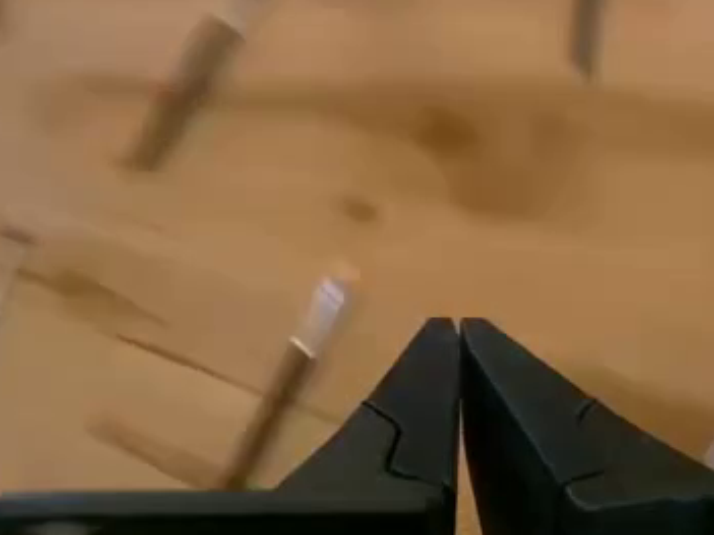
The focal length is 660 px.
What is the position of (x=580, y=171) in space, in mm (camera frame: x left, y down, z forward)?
(-81, -35, 233)

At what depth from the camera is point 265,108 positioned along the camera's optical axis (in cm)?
31.3

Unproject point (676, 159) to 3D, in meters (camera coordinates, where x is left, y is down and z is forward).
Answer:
(-0.109, -0.037, 0.218)

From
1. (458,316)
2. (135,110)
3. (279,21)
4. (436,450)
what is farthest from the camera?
(135,110)

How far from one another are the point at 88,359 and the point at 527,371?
286 mm

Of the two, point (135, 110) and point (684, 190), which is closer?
point (684, 190)

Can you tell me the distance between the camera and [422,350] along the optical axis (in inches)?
3.58

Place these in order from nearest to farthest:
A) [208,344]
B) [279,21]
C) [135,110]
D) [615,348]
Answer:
[615,348] → [208,344] → [279,21] → [135,110]

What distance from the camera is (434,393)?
0.077 m

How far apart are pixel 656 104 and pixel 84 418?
0.917 feet

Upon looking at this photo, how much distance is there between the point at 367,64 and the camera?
29.1cm

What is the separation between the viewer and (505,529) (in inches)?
3.12

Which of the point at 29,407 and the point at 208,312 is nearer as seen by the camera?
the point at 208,312

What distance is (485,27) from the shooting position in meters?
0.267

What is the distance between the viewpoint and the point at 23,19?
0.431 metres

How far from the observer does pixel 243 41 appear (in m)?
0.332

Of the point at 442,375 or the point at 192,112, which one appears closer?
the point at 442,375

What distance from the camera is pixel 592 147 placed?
0.765 feet

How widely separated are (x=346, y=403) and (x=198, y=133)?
0.158 metres

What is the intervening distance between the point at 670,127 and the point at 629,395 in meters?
0.093

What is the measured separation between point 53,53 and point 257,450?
282mm

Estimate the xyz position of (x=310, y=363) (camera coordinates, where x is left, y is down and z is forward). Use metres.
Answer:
(0.018, 0.038, 0.267)
